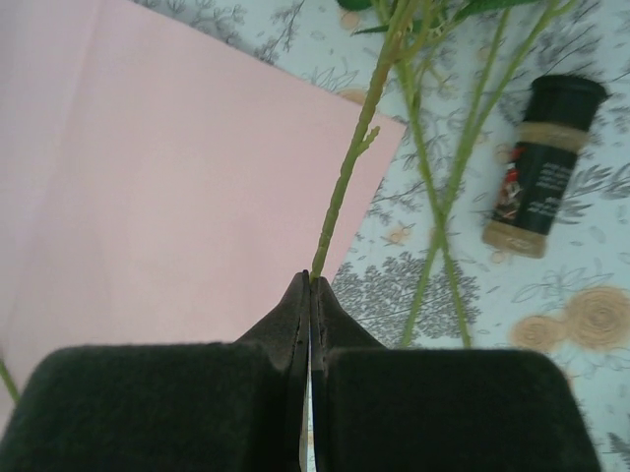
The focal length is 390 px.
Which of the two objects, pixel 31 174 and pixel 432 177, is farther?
pixel 31 174

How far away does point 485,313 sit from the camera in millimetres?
276

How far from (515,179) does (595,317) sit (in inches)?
4.67

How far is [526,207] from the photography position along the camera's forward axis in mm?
228

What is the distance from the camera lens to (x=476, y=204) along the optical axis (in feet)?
0.88

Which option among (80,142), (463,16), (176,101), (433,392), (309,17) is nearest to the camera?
(433,392)

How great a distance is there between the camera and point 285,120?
285mm

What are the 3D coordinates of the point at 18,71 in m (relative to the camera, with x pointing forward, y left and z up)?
(0.323, 0.251, 0.137)

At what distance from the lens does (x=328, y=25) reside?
0.886 ft

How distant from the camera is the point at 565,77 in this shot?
216mm

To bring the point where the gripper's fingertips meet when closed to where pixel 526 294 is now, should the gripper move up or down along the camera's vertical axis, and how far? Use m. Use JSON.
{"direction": "down", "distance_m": 0.023}

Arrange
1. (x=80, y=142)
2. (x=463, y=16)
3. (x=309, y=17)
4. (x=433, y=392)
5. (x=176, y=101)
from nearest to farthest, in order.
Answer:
(x=433, y=392)
(x=463, y=16)
(x=309, y=17)
(x=176, y=101)
(x=80, y=142)

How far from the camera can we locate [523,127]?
0.770ft

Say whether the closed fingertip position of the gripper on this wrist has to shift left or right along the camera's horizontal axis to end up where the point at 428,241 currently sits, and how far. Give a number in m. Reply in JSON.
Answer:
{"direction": "right", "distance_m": 0.082}

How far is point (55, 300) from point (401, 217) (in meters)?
0.31

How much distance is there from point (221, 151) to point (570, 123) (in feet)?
0.76

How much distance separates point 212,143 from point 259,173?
0.146 feet

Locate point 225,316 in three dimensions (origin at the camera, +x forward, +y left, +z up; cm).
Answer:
(31.7, 7.5, -6.7)

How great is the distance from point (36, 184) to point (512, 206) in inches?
14.87

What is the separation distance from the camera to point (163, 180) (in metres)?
0.31

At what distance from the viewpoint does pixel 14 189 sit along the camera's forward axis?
1.114 ft

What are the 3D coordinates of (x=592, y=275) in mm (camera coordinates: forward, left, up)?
(259, -186, -28)

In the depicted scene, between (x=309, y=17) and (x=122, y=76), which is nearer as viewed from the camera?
(x=309, y=17)

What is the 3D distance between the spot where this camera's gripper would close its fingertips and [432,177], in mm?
158

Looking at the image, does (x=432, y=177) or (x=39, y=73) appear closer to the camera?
(x=432, y=177)

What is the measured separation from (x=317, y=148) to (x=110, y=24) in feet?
0.63

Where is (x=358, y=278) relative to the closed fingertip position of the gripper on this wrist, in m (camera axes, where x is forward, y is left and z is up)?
(0.142, -0.033, -0.014)
